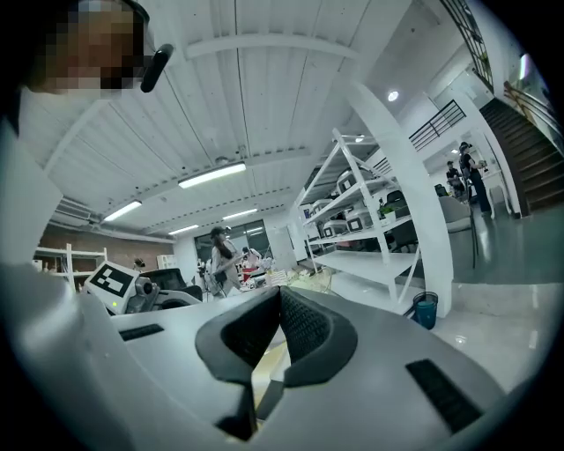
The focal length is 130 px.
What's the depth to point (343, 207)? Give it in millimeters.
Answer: 1932 mm or so.
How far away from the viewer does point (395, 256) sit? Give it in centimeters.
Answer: It's about 124.2 cm away.
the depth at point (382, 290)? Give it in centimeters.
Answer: It's roughly 142.6 cm from the lens.
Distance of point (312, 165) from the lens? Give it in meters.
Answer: It's roughly 2.874 m from the lens.
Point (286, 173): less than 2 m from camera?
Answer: No
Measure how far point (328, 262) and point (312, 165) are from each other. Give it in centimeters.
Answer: approx 213.4 cm
